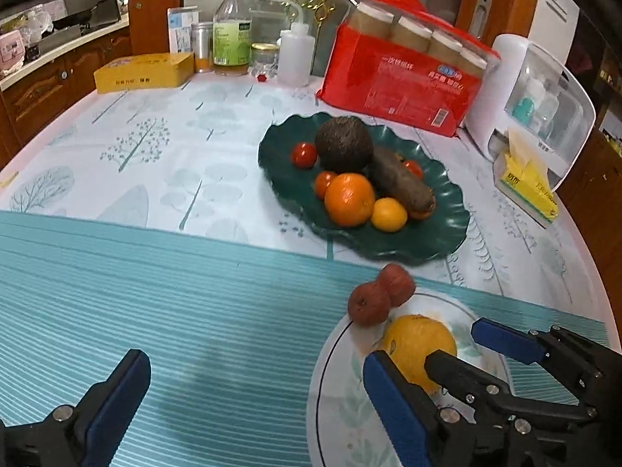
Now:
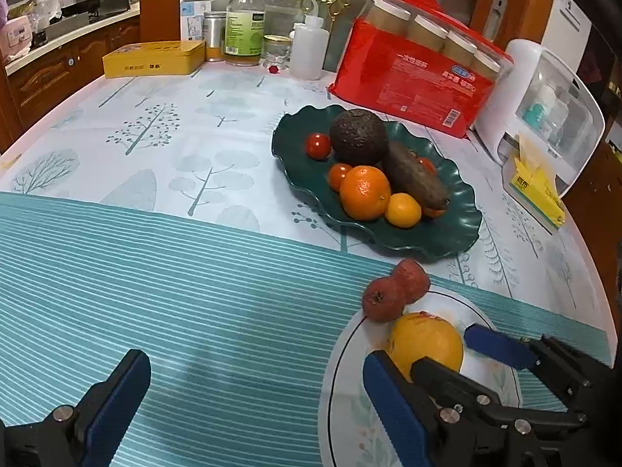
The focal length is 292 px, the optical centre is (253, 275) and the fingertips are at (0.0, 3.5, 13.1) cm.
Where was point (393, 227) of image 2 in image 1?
[379, 232]
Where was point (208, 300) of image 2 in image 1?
[200, 311]
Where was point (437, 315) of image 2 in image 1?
[427, 316]
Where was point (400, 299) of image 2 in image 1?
[385, 303]
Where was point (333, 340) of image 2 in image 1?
[320, 345]
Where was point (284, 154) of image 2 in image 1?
[270, 165]
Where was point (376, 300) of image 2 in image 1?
[360, 305]
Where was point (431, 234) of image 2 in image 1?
[418, 236]
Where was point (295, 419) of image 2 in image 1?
[284, 421]
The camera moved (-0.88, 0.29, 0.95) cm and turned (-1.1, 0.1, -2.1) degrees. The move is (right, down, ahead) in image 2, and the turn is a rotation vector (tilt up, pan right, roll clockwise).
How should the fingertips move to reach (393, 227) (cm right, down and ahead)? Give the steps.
Match in image 1: (379, 232)
Lens distortion: too large to triangulate
Depth: about 23.7 cm
Right of the camera: about 12.5 cm
Down from the camera: about -4.3 cm
From the fingertips = (right, down, depth) - fingertips = (12.5, -4.3, 23.7) - (0.0, 3.5, 13.1) = (12.5, -7.8, 10.6) cm
Between the fingers? no
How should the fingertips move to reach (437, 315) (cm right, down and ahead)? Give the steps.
Match in image 1: (427, 316)
Lens distortion: too large to triangulate
Depth: about 20.1 cm
Right of the camera: about 14.9 cm
Down from the camera: about 3.2 cm
From the fingertips = (right, down, depth) - fingertips = (14.9, 3.2, 20.1) - (0.0, 3.5, 13.1) = (14.9, -0.3, 7.0) cm
Between the fingers? no
